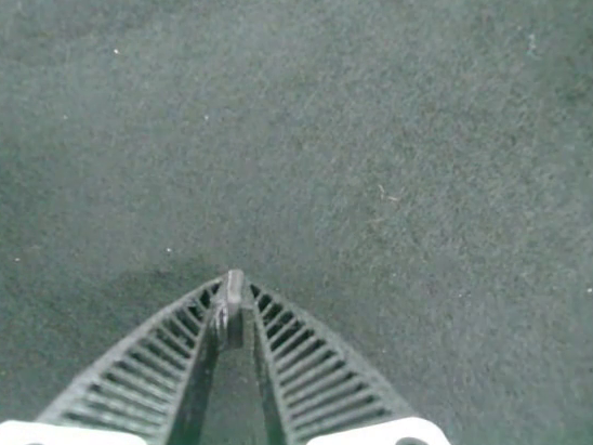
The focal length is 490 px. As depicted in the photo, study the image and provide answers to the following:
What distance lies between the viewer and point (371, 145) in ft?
0.453

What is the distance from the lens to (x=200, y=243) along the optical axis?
13.7cm

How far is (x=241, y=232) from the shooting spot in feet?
0.449

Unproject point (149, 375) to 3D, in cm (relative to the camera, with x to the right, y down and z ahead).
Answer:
(-2.7, 2.8, 8.9)

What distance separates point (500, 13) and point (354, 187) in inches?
2.49

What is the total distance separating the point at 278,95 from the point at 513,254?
7.7 cm

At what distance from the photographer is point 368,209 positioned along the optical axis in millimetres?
136

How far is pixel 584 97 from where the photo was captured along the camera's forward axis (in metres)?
0.137

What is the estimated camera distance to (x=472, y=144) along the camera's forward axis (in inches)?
5.39

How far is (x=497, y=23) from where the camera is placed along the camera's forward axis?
0.459ft

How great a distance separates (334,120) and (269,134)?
0.019 m

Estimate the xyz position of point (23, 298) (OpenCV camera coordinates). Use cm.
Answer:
(-7.9, 2.2, 13.8)

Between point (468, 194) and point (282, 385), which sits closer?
point (282, 385)

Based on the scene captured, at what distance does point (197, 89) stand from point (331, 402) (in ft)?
0.316

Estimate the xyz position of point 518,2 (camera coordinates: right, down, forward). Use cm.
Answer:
(6.2, -6.1, 14.0)

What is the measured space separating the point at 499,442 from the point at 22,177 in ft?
0.493

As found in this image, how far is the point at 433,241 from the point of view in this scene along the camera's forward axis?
134 millimetres

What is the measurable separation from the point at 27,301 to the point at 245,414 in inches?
2.75

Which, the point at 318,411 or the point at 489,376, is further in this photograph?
the point at 489,376

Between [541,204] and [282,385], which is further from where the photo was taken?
[541,204]

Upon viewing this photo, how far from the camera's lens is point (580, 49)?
5.43 inches
